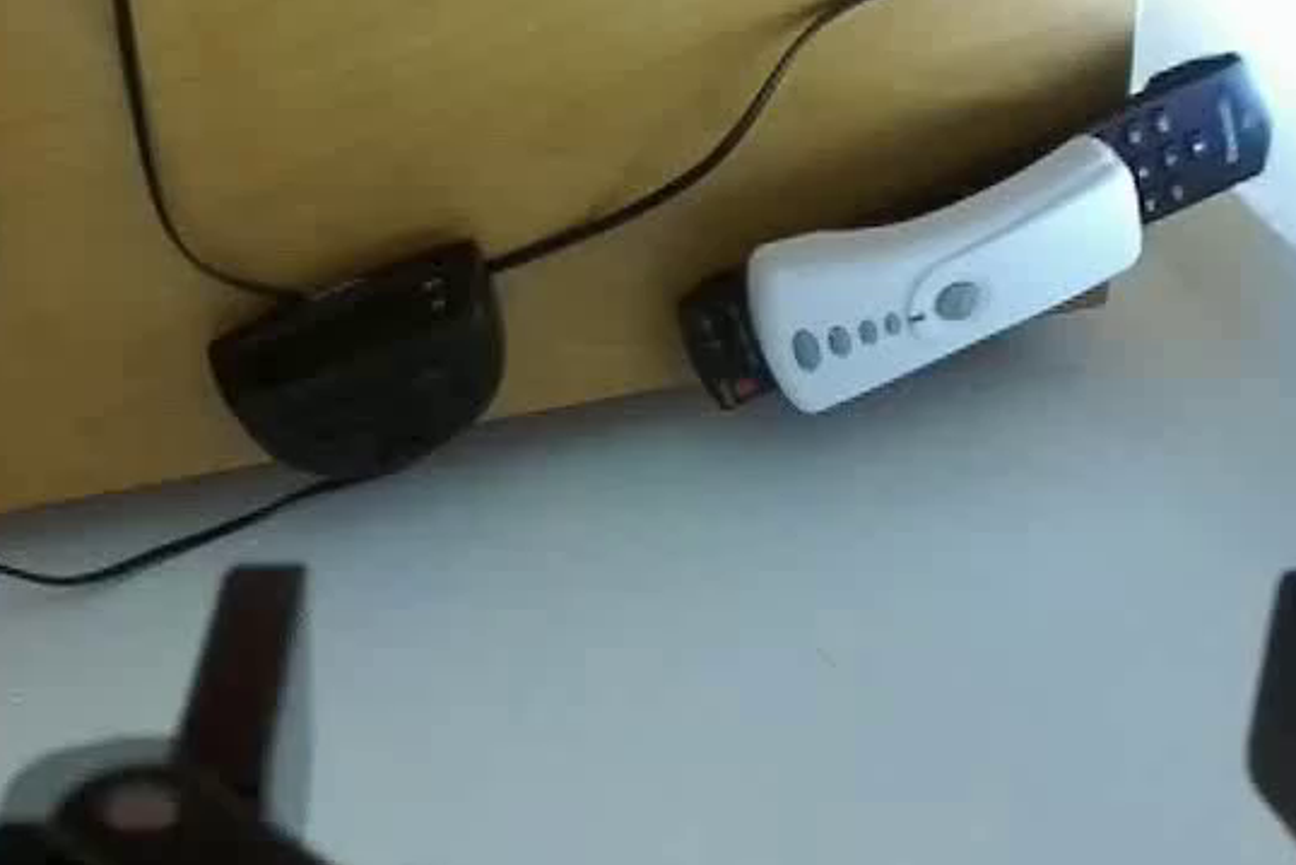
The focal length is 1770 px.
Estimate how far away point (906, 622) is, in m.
0.601
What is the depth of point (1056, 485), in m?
0.638
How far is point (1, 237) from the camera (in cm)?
59.7
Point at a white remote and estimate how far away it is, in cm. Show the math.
Position in the image: (875, 299)
Opposite edges: (761, 339), (1139, 208)
Apparent size = √((1139 - 761)² + (339 - 208)²) = 400 px
Physical size ≈ 13.6 cm
Distance from the camera = focal length · physical size / apparent size = 1770 · 13.6 / 400 = 60.2 cm
